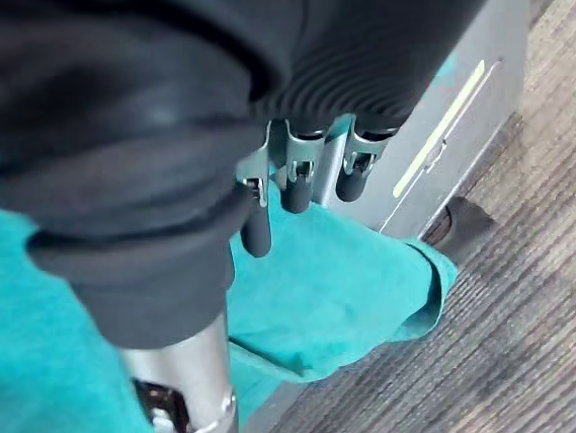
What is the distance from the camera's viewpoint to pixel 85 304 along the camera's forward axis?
0.193 feet

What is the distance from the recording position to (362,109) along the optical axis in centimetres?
8.6

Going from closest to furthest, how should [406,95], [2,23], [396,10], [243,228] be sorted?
[2,23] → [396,10] → [406,95] → [243,228]

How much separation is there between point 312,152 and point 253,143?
2.50 inches

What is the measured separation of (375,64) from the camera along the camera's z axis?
0.069m

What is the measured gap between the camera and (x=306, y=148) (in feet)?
0.406

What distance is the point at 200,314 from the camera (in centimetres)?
6.6

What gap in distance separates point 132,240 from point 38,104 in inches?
0.93

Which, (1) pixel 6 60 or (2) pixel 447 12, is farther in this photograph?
(2) pixel 447 12

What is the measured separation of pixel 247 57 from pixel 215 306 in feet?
0.166

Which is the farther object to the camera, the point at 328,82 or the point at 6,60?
the point at 328,82

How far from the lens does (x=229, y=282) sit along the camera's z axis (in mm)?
72

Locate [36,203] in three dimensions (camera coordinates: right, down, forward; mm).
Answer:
(-39, -2, 46)

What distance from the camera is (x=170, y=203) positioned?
0.051 meters

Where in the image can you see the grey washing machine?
(463, 91)

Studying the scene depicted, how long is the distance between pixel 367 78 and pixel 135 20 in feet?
0.168

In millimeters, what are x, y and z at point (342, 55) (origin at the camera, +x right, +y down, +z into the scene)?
(11, -32, 64)

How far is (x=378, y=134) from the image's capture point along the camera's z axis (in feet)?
0.384
